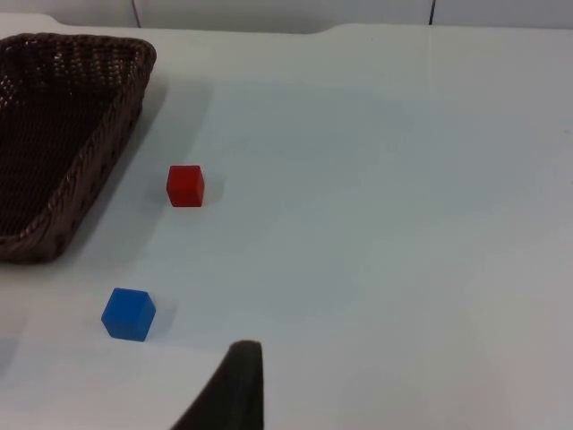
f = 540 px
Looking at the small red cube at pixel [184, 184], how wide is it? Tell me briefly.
37 millimetres

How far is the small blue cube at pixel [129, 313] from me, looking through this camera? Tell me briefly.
Estimated at 424 millimetres.

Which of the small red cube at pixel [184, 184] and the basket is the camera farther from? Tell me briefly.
The basket is farther.

